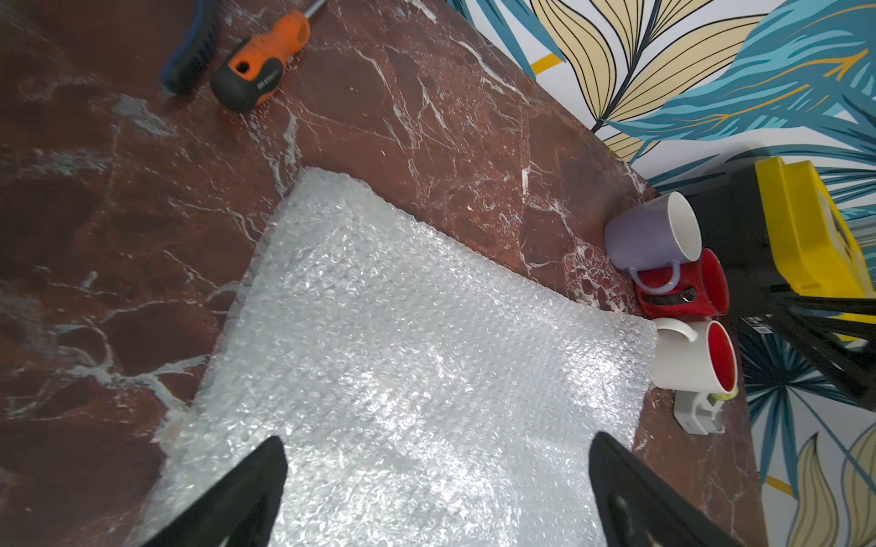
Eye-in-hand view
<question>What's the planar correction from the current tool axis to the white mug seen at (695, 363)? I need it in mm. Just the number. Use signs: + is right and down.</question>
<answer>+322, +178</answer>
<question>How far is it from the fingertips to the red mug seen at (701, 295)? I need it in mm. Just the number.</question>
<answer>447</answer>
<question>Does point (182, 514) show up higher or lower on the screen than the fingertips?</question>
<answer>lower</answer>
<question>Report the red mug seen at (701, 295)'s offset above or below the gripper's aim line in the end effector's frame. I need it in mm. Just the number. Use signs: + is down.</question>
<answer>+112</answer>
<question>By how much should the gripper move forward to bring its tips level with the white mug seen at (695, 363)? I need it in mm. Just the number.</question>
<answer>228</answer>
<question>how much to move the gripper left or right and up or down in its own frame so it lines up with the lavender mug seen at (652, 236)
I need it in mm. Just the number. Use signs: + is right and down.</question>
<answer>+276, +50</answer>
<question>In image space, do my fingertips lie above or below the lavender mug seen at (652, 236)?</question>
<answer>below</answer>
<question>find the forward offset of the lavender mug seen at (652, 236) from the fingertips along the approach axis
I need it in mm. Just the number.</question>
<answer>305</answer>
